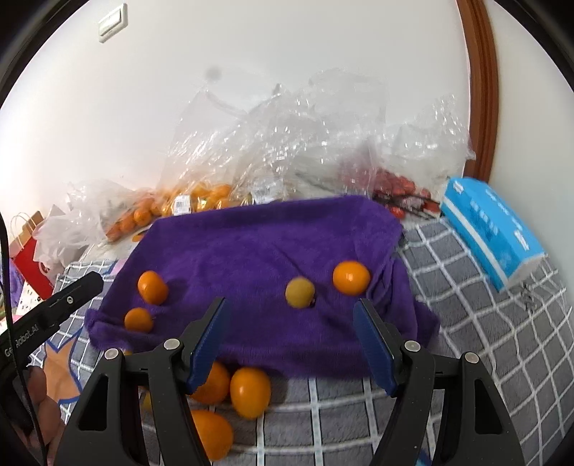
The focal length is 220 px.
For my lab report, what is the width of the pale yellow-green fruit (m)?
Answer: about 0.026 meters
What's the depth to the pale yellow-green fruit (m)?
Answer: about 0.193 meters
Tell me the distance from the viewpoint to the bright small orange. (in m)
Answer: about 0.192 meters
